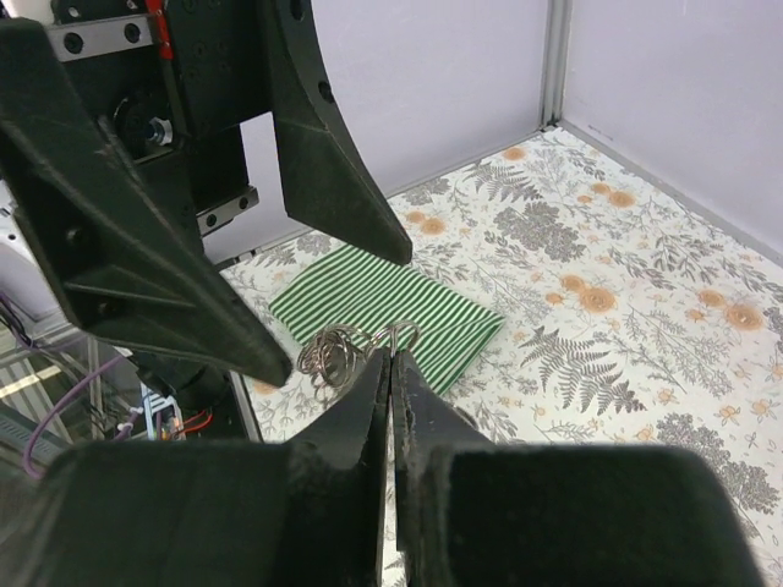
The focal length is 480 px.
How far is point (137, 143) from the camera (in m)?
0.178
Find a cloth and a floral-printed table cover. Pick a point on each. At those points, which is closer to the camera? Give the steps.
Cloth: at (355, 287), depth ≈ 70.0 cm
Floral-printed table cover: at (640, 335), depth ≈ 59.6 cm
Depths: 59.6 < 70.0
Closer: floral-printed table cover
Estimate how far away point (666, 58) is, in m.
0.694
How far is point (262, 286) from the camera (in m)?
0.749
